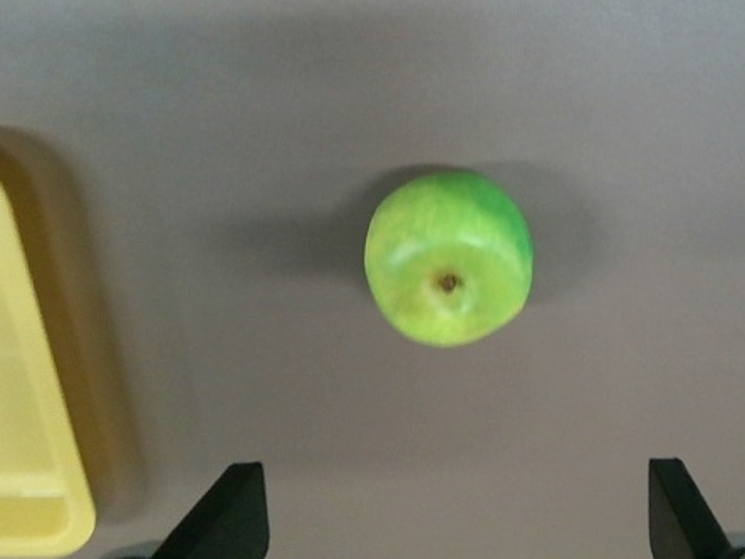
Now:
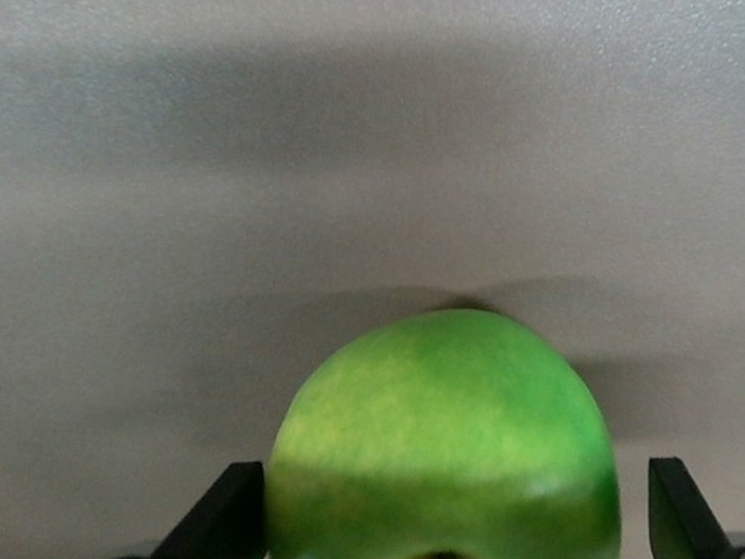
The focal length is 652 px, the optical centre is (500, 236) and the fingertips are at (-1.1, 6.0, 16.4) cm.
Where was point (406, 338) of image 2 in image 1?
[430, 179]
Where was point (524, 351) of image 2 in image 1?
[490, 189]
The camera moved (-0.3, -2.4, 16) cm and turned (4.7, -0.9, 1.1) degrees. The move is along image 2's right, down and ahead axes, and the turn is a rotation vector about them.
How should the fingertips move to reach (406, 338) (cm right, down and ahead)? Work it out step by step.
Match in image 1: (430, 179)
Lens distortion: small
Without the rotation = (430, 179) rotated by (-4.7, 0.9, -1.1) degrees = (440, 234)
Parallax in y = 234 − 338 = -104 px
Pixels from centre = 234 − 236 = -2 px
Depth = (focal length × move down − pixels from centre × move ahead) ÷ parallax = (652 × (-2.4) − (-2) × 16) ÷ (-104) = (-1564.8 − (-32)) ÷ (-104) = -1532.8 ÷ (-104) = 14.7 cm
Right of the camera = (x − centre x) × depth ÷ focal length = (406 − 500) × 14.7 ÷ 652 = -2.1 cm
Down from the camera = (y − centre y) × depth ÷ focal length = (338 − 236) × 14.7 ÷ 652 = 2.3 cm
Offset = (right, down, depth) − fingertips = (-2.1, 2.3, 14.7) − (-1.1, 6.0, 16.4) = (-1.0, -3.7, -1.7) cm
Would the fingertips close on that exact spot? no
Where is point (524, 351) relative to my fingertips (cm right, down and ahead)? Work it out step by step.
Match in image 1: (490, 189)
Lens distortion: small
Without the rotation = (490, 189) rotated by (-4.7, 0.9, -1.1) degrees = (500, 243)
Parallax in y = 243 − 351 = -108 px
Pixels from centre = 243 − 236 = 7 px
Depth = (focal length × move down − pixels from centre × move ahead) ÷ parallax = (652 × (-2.4) − 7 × 16) ÷ (-108) = (-1564.8 − 112) ÷ (-108) = -1676.8 ÷ (-108) = 15.5 cm
Right of the camera = (x − centre x) × depth ÷ focal length = (524 − 500) × 15.5 ÷ 652 = 0.6 cm
Down from the camera = (y − centre y) × depth ÷ focal length = (351 − 236) × 15.5 ÷ 652 = 2.7 cm
Offset = (right, down, depth) − fingertips = (0.6, 2.7, 15.5) − (-1.1, 6.0, 16.4) = (1.7, -3.3, -0.9) cm
Would the fingertips close on that exact spot? no
